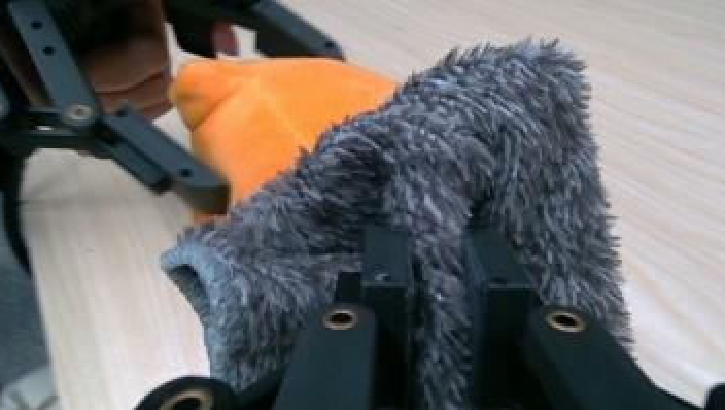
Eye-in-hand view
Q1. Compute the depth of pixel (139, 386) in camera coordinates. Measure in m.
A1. 0.213 m

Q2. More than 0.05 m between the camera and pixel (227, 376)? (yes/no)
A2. Yes

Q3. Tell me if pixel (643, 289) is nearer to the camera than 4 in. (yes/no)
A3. No

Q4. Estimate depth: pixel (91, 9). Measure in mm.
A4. 167 mm

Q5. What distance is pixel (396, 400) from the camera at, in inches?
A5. 3.0 in

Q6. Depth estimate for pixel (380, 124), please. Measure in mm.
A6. 93 mm

